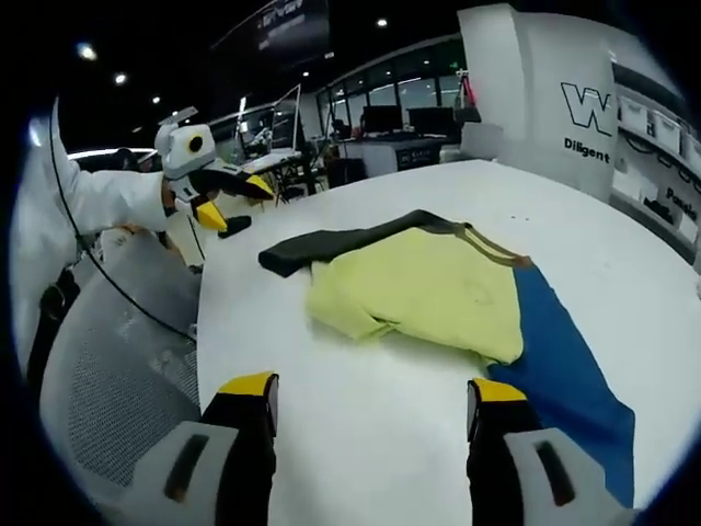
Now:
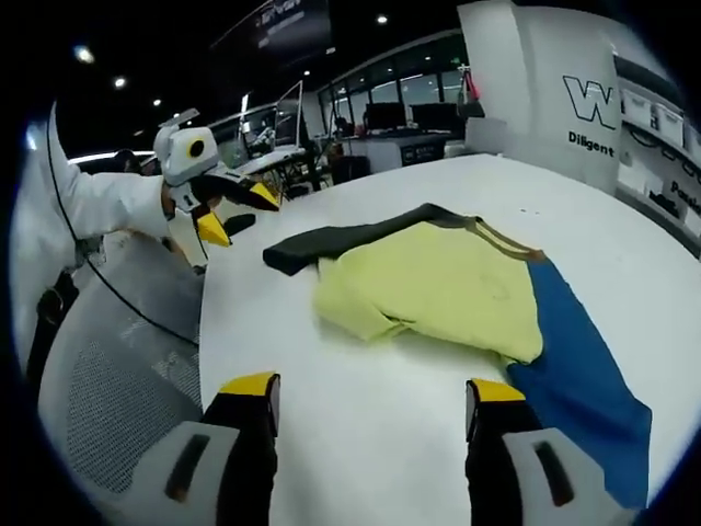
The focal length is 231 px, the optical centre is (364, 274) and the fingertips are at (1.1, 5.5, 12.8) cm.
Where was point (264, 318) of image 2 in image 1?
[259, 318]
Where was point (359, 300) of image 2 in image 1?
[350, 303]
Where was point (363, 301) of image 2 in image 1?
[353, 304]
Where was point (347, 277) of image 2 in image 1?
[339, 281]
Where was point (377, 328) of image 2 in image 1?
[365, 328]
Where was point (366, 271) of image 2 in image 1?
[357, 275]
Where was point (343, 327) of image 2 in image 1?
[333, 327]
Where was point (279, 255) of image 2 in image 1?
[274, 258]
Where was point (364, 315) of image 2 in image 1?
[354, 317]
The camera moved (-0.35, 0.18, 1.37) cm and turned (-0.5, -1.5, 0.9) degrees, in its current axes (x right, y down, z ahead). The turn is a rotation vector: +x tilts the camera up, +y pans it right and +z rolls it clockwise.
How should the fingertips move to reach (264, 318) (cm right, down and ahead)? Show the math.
Match in image 1: (259, 318)
Lens distortion: small
Corrected for the turn = (259, 318) rotated by (0.5, 1.5, -0.9) degrees = (267, 317)
Disparity in x = 267 - 264 = 3 px, too small to triangulate
Estimated depth ~ 25.0 cm
Right of the camera ~ -11.7 cm
Down from the camera ~ 5.1 cm
Offset = (right, down, depth) - fingertips = (-11.7, 5.1, 25.0) - (1.1, 5.5, 12.8) = (-12.8, -0.4, 12.2) cm
Is that point where the fingertips would close? no
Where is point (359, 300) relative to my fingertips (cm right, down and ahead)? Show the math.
Match in image 1: (350, 303)
Lens distortion: small
Corrected for the turn = (350, 303) rotated by (0.5, 1.5, -0.9) degrees = (357, 301)
Disparity in x = 357 - 359 = -2 px, too small to triangulate
Estimated depth ~ 19.5 cm
Right of the camera = (x - centre x) * depth / focal length = (359 - 364) * 19.5 / 231 = -0.4 cm
Down from the camera = (y - centre y) * depth / focal length = (300 - 274) * 19.5 / 231 = 2.2 cm
Offset = (right, down, depth) - fingertips = (-0.4, 2.2, 19.5) - (1.1, 5.5, 12.8) = (-1.5, -3.3, 6.7) cm
Is that point where the fingertips would close? no
